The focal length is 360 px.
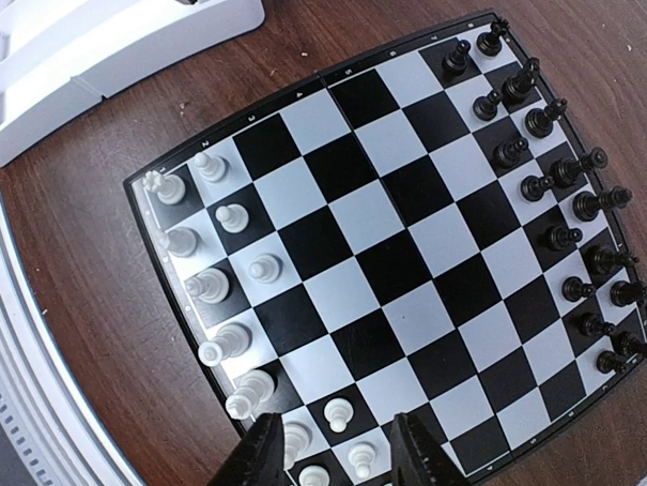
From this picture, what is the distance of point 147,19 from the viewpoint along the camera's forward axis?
22.9cm

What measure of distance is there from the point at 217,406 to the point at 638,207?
1.100ft

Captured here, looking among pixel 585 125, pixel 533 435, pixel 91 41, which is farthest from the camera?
pixel 91 41

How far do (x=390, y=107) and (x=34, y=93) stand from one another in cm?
30.2

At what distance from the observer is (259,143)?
0.203 m

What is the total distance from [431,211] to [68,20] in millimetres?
338

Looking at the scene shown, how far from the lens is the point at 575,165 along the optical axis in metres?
0.175

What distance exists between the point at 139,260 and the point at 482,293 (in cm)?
21.4

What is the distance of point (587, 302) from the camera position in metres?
0.186

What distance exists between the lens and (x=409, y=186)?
197mm

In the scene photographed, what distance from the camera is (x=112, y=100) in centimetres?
22.9

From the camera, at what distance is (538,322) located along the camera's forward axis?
0.614 feet

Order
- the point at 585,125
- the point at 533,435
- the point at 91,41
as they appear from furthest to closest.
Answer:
the point at 91,41 > the point at 585,125 > the point at 533,435

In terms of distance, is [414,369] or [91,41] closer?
[414,369]

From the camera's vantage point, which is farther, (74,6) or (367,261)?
(74,6)

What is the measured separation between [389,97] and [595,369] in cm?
22.1

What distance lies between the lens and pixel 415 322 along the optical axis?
19.1cm

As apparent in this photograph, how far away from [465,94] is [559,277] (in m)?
0.126

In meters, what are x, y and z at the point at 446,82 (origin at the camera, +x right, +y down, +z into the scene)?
(0.075, -0.098, 0.200)

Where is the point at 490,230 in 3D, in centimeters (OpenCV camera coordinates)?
(9.5, -0.7, 19.2)

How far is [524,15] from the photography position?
8.55 inches

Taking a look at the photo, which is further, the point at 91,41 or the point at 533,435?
the point at 91,41

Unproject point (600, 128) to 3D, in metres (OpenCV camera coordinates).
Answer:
(0.208, -0.085, 0.208)
